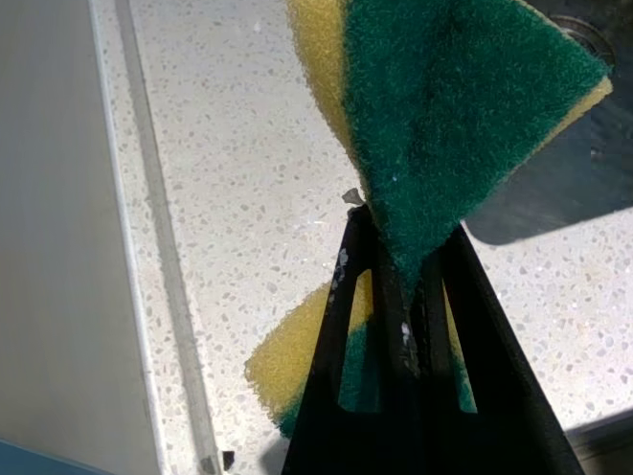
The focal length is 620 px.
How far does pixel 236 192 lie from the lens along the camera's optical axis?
357mm

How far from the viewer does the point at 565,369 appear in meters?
0.30

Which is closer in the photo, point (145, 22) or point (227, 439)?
point (227, 439)

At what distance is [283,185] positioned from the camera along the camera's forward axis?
0.36 m

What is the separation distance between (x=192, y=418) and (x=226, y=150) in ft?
0.52

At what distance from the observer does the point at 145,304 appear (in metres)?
0.32

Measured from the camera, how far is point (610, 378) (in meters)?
0.29

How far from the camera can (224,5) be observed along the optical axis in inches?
17.12

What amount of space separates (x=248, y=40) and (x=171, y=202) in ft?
0.43

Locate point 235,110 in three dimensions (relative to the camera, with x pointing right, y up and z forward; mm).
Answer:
(-50, 78, 389)

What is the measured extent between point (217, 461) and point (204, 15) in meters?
0.29

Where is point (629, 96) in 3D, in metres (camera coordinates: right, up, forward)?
(0.326, 0.147, 0.633)

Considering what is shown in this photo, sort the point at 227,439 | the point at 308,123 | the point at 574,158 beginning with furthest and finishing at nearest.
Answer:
the point at 574,158 → the point at 308,123 → the point at 227,439

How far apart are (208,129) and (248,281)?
105 millimetres

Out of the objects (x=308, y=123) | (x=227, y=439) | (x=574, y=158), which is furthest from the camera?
(x=574, y=158)

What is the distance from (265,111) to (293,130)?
0.02 m

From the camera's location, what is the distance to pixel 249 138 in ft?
1.24

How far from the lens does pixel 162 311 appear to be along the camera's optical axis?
318 mm

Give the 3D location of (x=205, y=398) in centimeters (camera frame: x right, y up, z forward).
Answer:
(-5.3, -7.7, 30.0)

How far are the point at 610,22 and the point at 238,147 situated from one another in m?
0.51

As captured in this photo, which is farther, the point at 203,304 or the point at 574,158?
the point at 574,158

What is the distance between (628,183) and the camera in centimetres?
58.5

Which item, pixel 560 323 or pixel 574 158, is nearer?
pixel 560 323
